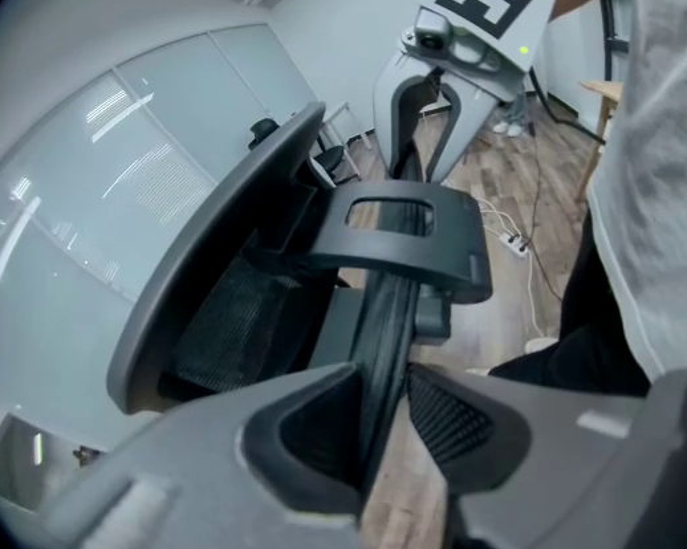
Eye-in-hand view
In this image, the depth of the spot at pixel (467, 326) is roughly 90.2 centimeters.
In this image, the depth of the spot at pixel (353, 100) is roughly 250.2 centimeters.
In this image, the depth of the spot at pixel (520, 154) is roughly 119.0 centimeters.
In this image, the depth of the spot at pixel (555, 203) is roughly 84.6 centimeters.
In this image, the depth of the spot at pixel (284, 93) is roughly 214.4 centimeters.
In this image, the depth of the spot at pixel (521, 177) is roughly 109.1 centimeters.
